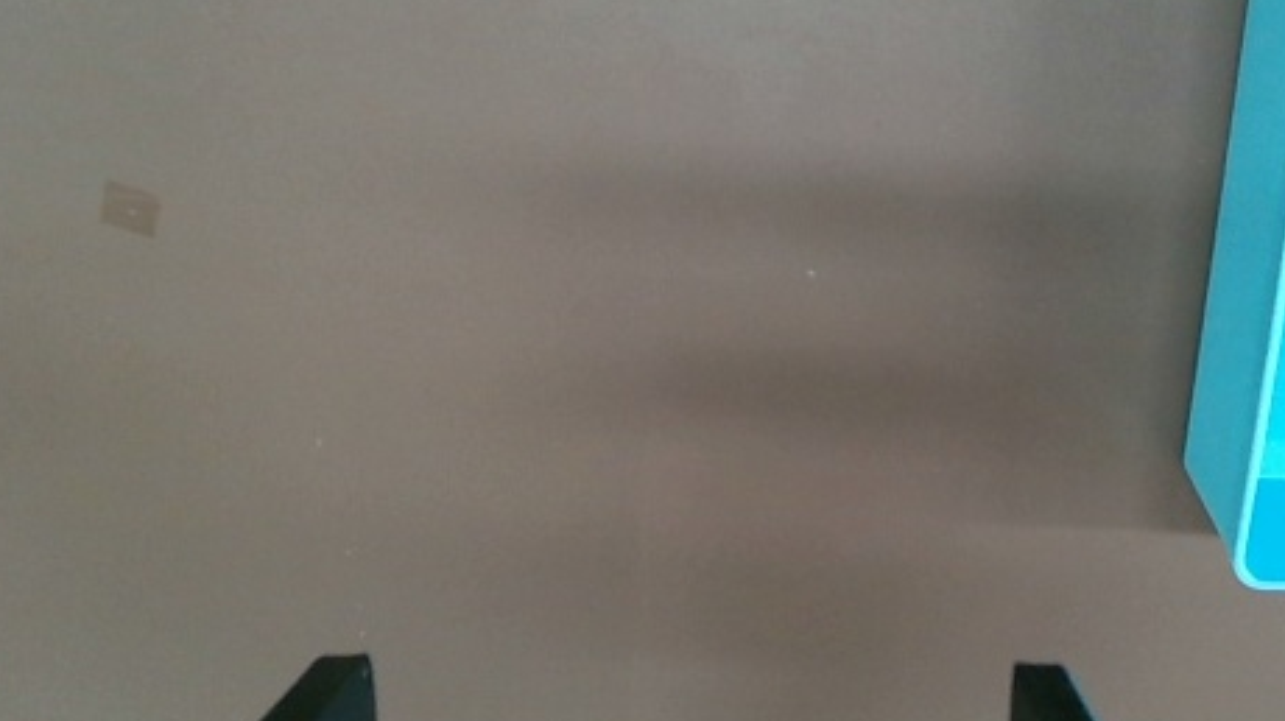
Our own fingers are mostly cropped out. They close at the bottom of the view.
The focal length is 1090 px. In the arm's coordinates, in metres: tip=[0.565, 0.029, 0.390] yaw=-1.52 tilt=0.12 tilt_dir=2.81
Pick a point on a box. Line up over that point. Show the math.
Box: at (1233, 180)
Where the gripper would land: (780, 238)
Offset right in the image ≈ 0.218 m
Offset up in the image ≈ 0.031 m
Image right, in the arm's axes = (cos(yaw), sin(yaw)) = (cos(-1.52), sin(-1.52)) = (0.051, -0.999)
Image up, in the arm's axes = (-sin(yaw), cos(yaw)) = (0.999, 0.051)
Move = offset right × image right + offset up × image up = 0.218 × (0.051, -0.999) + 0.031 × (0.999, 0.051) = (0.042, -0.216) m
New position = tip + move = (0.565, 0.029) + (0.042, -0.216) = (0.607, -0.187) m
Length of the move = √(0.042² + (-0.216)²) = 0.220 m
Lined up before moving (within 0.02 m)? 0.220 ≥ 0.02, so no
